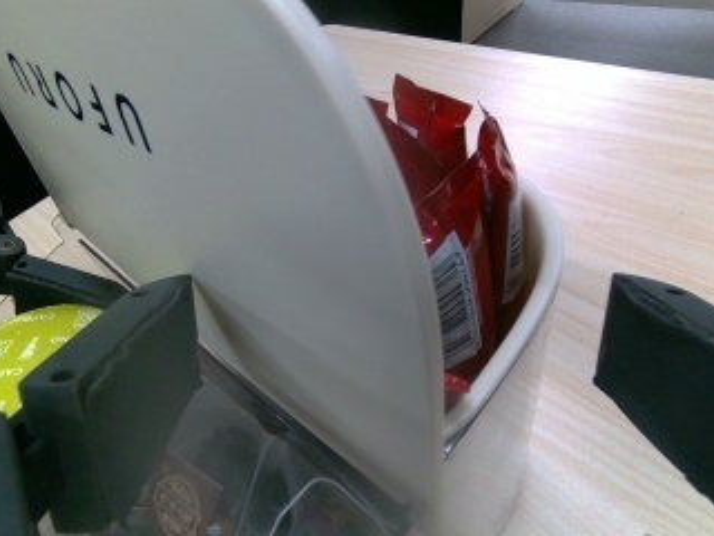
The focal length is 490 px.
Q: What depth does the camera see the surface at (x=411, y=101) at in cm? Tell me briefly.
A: 11.5 centimeters, roughly.
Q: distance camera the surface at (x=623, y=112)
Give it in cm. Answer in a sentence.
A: It's 34.9 centimeters away.
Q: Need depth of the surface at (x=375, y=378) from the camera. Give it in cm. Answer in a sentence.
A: Its depth is about 6.8 centimeters.
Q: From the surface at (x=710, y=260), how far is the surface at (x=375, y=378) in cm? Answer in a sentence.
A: It's about 25.8 centimeters.
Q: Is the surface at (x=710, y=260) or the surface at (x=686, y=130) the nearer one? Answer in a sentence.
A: The closer one is the surface at (x=710, y=260).
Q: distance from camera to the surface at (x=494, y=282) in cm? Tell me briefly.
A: Looks like 10.9 centimeters.
